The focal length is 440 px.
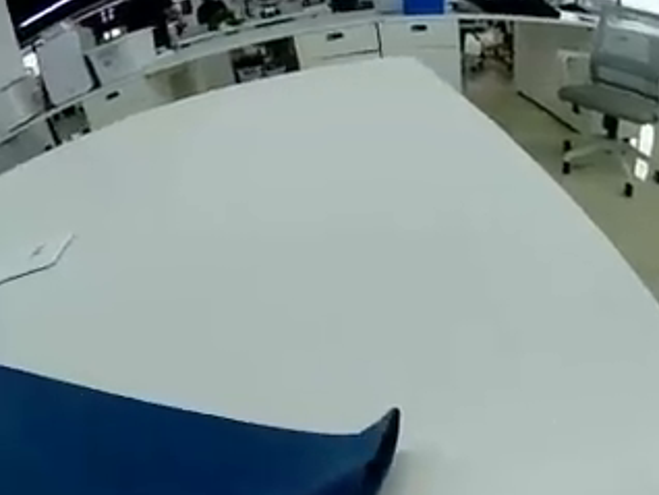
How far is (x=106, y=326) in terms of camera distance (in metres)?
0.25

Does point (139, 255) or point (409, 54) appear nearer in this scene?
point (139, 255)

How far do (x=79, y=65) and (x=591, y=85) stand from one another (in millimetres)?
2695

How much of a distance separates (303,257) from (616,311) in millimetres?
182

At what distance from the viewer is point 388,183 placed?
0.34 metres

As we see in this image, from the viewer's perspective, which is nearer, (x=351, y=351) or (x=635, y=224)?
(x=351, y=351)

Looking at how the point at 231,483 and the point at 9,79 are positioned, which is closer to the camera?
the point at 231,483

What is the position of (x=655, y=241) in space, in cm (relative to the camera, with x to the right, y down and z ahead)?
(128.9, -9.0, 139.8)

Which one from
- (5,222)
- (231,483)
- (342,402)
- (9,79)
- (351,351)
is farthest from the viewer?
(9,79)

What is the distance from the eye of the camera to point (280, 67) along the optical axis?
4.52m

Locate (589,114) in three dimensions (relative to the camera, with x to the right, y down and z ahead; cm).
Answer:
(148.0, -84.2, 215.4)

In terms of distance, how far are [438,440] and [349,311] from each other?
0.09 meters

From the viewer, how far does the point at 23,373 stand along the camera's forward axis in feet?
0.73

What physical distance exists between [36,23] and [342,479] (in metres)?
6.64

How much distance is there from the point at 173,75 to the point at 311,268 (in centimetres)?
257.9

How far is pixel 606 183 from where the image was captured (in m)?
1.82

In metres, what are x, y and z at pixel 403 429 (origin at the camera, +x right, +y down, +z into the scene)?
(0.029, 0.070, 0.156)

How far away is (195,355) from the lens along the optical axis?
0.695 feet

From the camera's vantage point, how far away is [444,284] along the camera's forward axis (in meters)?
0.22

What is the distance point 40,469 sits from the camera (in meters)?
0.16

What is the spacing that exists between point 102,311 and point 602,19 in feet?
8.72

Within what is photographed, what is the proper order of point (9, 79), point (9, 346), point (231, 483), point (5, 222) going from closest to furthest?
1. point (231, 483)
2. point (9, 346)
3. point (5, 222)
4. point (9, 79)

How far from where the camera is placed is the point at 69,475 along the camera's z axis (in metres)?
0.16
